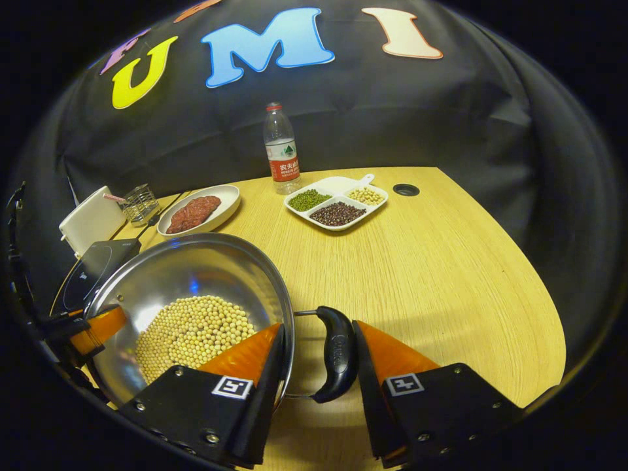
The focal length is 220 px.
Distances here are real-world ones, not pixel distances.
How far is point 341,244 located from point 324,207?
0.099 metres

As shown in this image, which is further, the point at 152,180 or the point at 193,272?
the point at 152,180

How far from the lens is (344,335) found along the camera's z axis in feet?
0.367

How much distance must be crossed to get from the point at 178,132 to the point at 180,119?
0.047 metres

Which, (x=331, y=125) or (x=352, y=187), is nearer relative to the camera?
(x=352, y=187)

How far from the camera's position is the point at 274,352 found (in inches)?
3.91

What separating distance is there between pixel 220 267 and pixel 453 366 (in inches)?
9.62

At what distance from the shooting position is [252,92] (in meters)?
0.395

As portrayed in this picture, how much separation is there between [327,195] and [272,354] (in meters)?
0.338

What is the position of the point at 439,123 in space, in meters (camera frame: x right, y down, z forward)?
(0.316, -0.324, 0.384)

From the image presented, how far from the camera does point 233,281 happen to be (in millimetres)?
225

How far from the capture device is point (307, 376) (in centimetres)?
14.7

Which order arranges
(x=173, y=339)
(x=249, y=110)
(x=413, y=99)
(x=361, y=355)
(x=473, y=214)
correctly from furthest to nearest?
(x=249, y=110) → (x=413, y=99) → (x=473, y=214) → (x=173, y=339) → (x=361, y=355)

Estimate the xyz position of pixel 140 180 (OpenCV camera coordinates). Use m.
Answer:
(-0.612, -0.228, 0.525)

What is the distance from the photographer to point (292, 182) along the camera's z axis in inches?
17.17

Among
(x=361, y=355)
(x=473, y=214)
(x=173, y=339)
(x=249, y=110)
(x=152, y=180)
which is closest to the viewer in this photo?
(x=361, y=355)

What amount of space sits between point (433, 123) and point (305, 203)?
40.5 cm

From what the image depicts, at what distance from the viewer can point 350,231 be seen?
0.309 metres

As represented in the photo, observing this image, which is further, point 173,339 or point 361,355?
point 173,339

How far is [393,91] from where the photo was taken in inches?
14.16

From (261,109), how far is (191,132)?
21.7 centimetres

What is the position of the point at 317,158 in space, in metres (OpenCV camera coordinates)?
(0.009, -0.225, 0.507)

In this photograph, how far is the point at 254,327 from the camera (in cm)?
19.2
